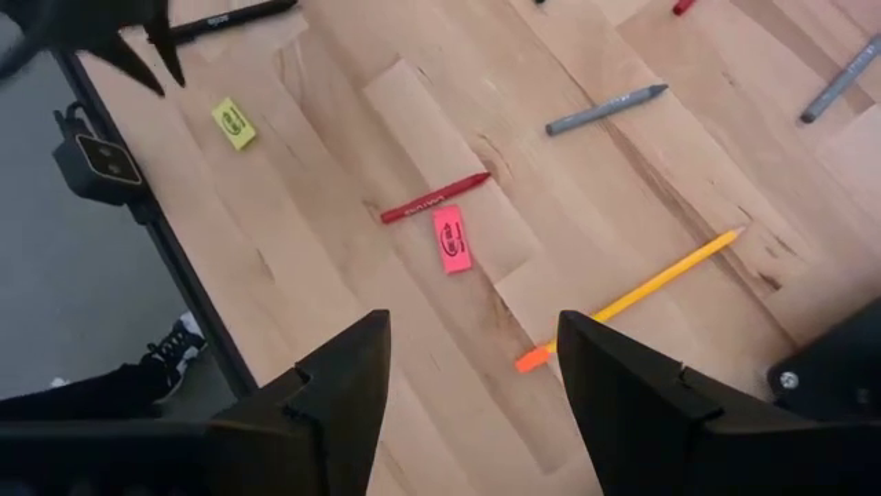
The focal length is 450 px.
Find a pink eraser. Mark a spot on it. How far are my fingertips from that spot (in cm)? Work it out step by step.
Where the fingertips would meet: at (479, 327), depth ≈ 10.9 cm
Pink eraser: at (448, 215), depth ≈ 33.1 cm
Ahead = object depth − fingertip depth = 33.1 − 10.9 = 22.2 cm
Right of the fingertips ≈ -0.2 cm
Down from the fingertips ≈ -4.5 cm
Total distance = √(ahead² + right² + down²) = √(22.2² + (-0.2)² + (-4.5)²) = 22.7 cm
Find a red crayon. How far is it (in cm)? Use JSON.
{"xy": [472, 181], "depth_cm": 33.2}
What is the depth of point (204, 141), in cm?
38.4
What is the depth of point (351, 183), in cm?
35.3
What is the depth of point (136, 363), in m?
1.282
